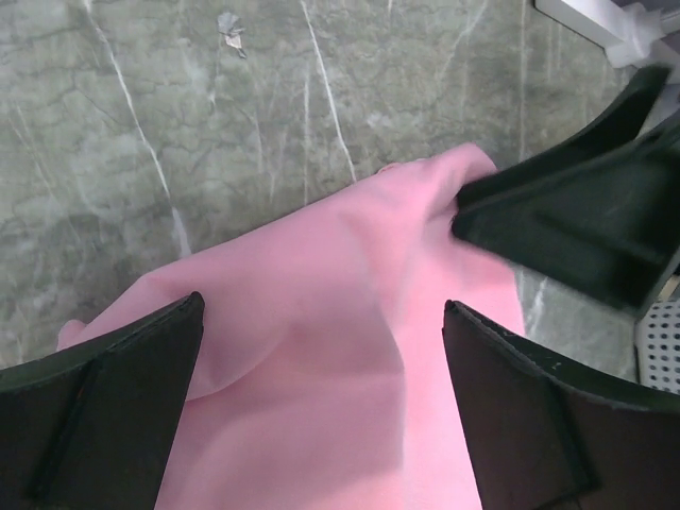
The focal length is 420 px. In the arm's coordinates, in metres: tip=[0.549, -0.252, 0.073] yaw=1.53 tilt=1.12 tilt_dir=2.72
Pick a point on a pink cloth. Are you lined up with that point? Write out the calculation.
Pink cloth: pixel (320, 408)
Where the gripper would land if it went straight down: (283, 306)
Error right in the picture ≈ 0.025 m
Error up in the picture ≈ -0.046 m
Picture right, in the arm's axes = (cos(yaw), sin(yaw)) = (cos(1.53), sin(1.53)) = (0.041, 0.999)
Picture up, in the arm's axes = (-sin(yaw), cos(yaw)) = (-0.999, 0.041)
Move = error right × picture right + error up × picture up = 0.025 × (0.041, 0.999) + (-0.046) × (-0.999, 0.041) = (0.047, 0.023) m
New position = tip + move = (0.549, -0.252) + (0.047, 0.023) = (0.596, -0.229) m
Distance to move = √(0.047² + 0.023²) = 0.052 m
Lined up (within 0.02 m)? 0.052 ≥ 0.02, so no
